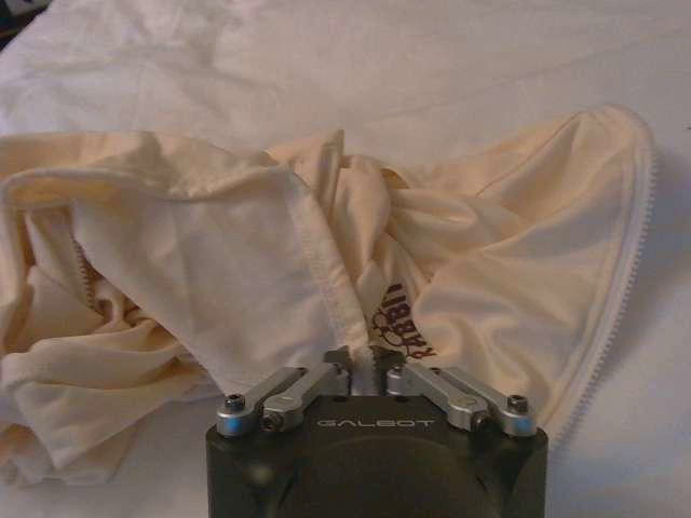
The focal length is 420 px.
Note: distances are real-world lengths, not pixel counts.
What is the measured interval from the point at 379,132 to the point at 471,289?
0.637ft

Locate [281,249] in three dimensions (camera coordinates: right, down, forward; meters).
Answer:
(-0.035, -0.007, 0.255)

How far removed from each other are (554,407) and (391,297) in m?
0.106

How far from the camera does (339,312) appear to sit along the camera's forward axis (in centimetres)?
24.3

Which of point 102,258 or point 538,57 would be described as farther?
point 538,57

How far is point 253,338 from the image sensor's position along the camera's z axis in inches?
9.53

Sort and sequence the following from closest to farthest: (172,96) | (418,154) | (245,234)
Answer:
(245,234) → (418,154) → (172,96)

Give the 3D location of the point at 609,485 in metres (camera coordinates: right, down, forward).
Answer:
(0.123, 0.103, 0.191)

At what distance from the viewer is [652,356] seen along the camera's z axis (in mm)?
211

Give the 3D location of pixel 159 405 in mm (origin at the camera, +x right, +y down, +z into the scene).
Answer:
(-98, 79, 229)

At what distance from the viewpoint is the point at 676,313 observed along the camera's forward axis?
0.219m

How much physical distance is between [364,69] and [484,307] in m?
0.318

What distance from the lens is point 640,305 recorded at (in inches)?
8.88

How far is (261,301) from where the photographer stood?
24.7cm

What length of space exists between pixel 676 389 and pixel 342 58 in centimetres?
42.7

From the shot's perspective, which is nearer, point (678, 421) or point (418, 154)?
point (678, 421)

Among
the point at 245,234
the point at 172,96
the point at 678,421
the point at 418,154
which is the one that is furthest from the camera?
the point at 172,96

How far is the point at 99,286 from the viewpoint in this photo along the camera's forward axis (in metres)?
0.251

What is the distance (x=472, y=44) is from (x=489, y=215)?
0.241 metres

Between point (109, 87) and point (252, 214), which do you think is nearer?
point (252, 214)

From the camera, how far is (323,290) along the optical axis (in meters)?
0.247

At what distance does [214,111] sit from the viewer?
48.6 cm

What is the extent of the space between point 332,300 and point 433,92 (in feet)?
0.809
